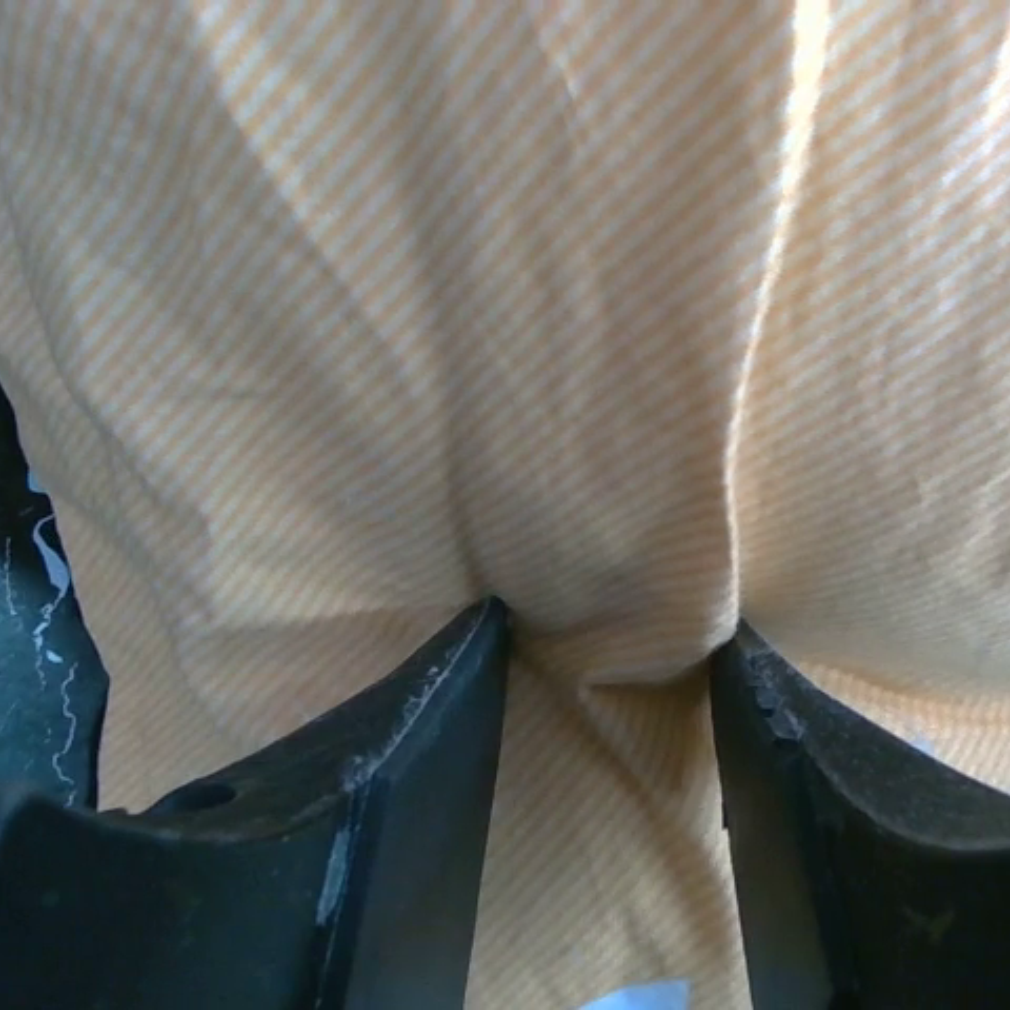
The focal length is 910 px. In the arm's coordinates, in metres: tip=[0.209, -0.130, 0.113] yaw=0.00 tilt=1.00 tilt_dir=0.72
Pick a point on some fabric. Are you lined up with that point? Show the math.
Fabric: at (931, 335)
Spot straight below the gripper: (600, 622)
Offset right in the picture ~ 0.012 m
Offset up in the picture ~ 0.048 m
Picture right, in the arm's axes = (cos(yaw), sin(yaw)) = (cos(0.00), sin(0.00)) = (1.000, 0.000)
Picture up, in the arm's axes = (-sin(yaw), cos(yaw)) = (0.000, 1.000)
Move = offset right * picture right + offset up * picture up = 0.012 * (1.000, 0.000) + 0.048 * (0.000, 1.000) = (0.012, 0.048) m
New position = tip + move = (0.209, -0.130) + (0.012, 0.048) = (0.221, -0.082) m
Length of the move = sqrt(0.012**2 + 0.048**2) = 0.049 m
Lined up (within 0.02 m)? 0.049 >= 0.02, so no
